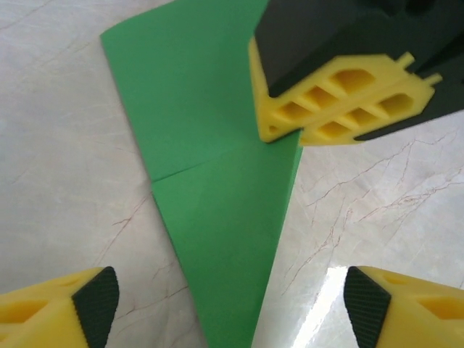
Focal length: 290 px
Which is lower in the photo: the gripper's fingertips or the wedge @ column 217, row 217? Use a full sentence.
The gripper's fingertips are lower in the photo.
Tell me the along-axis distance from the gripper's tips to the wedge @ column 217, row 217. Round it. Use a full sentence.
The forward offset of the wedge @ column 217, row 217 from the gripper's fingertips along the approach axis is 5cm.
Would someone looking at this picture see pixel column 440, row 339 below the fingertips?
Yes.
